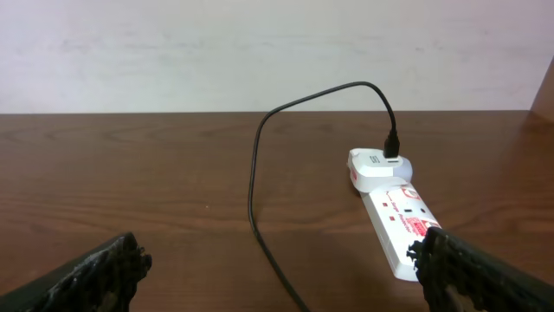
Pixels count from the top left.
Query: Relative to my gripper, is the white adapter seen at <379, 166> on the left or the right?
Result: Hmm, right.
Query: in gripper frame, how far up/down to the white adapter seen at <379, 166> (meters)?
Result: Shift 0.080 m down.
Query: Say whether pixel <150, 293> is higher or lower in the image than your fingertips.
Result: In the image, pixel <150, 293> appears lower than the fingertips.
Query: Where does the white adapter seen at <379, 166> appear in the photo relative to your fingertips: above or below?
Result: In the photo, the white adapter seen at <379, 166> is above the fingertips.
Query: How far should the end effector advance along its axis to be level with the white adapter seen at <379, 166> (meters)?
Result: 0.225 m in the pointing direction.
